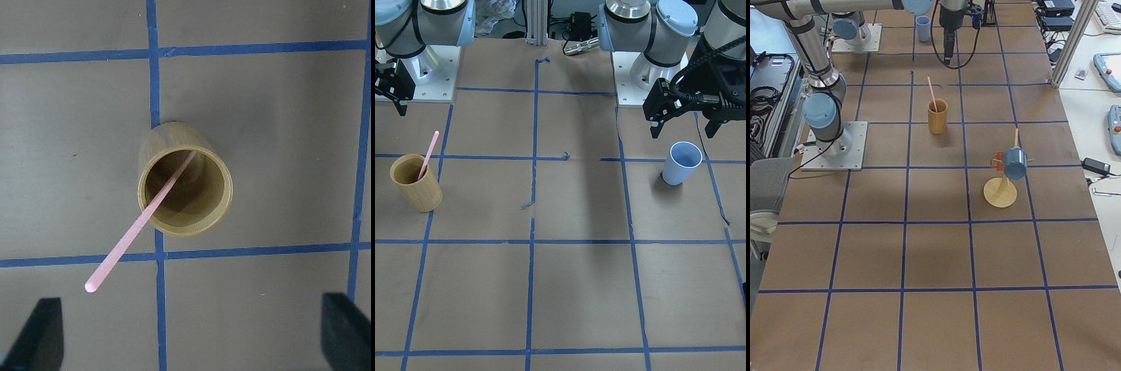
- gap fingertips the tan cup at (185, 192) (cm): 30.1
